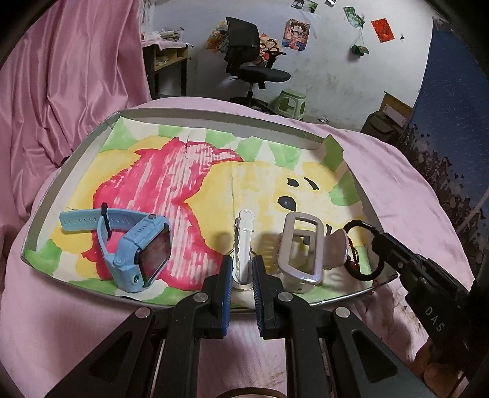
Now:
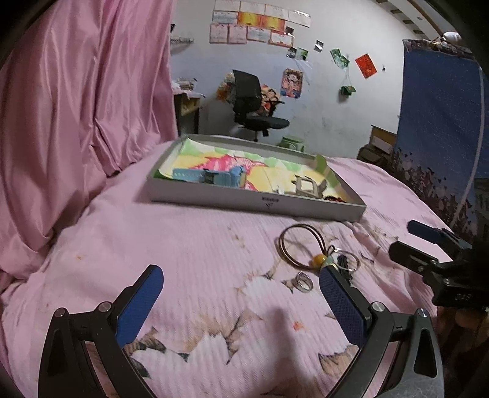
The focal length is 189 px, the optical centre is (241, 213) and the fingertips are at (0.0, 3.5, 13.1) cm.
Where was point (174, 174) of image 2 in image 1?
[64, 222]
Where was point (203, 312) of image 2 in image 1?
out of view
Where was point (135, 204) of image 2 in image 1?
[18, 280]
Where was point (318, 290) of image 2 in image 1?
out of view
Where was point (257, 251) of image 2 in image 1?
out of view
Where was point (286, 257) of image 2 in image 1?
out of view
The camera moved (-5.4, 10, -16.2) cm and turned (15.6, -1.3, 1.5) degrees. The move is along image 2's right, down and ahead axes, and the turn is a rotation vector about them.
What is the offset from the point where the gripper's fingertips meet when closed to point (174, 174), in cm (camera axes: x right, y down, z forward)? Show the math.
Same point in image 1: (64, 222)
Lens distortion: too large to triangulate
Estimated depth ≈ 26.9 cm
Right of the camera ≈ -10.1 cm
Down from the camera ≈ -5.9 cm
Offset = (right, down, depth) - fingertips = (-10.1, -5.9, 26.9) - (0.0, 3.5, 13.1) = (-10.1, -9.4, 13.8) cm
Between the fingers? no
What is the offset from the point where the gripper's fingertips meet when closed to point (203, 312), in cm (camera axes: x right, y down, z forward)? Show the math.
Same point in image 1: out of view, so can't triangulate
Estimated depth ≈ 11.2 cm
Right of the camera ≈ -2.5 cm
Down from the camera ≈ 6.6 cm
Offset = (right, down, depth) - fingertips = (-2.5, 6.6, 11.2) - (0.0, 3.5, 13.1) = (-2.5, 3.1, -1.9) cm
Between the fingers? no
